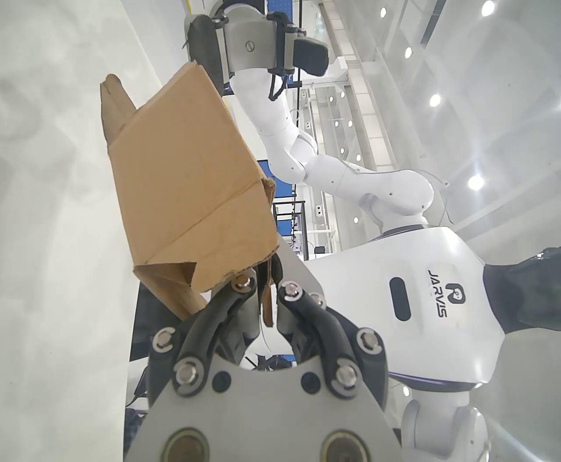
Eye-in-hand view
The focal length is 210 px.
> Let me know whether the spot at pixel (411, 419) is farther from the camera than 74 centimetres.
no
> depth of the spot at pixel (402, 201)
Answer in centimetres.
45.4 centimetres
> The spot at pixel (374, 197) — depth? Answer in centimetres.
50.5 centimetres
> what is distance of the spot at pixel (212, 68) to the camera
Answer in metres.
0.171 metres
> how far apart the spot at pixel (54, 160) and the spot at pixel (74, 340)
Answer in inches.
8.3 inches
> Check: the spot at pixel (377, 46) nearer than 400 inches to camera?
yes
